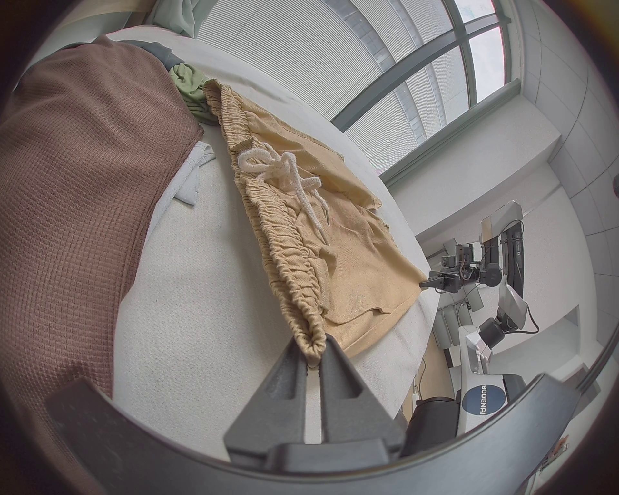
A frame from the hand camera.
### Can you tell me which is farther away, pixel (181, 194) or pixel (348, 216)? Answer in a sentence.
Of pixel (181, 194) and pixel (348, 216), the more remote from the camera is pixel (348, 216).

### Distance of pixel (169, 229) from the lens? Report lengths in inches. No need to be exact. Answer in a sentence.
Pixel (169, 229) has a depth from the camera of 4 in.

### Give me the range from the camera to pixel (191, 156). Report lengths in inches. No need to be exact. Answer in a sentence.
The estimated depth of pixel (191, 156) from the camera is 5 in.

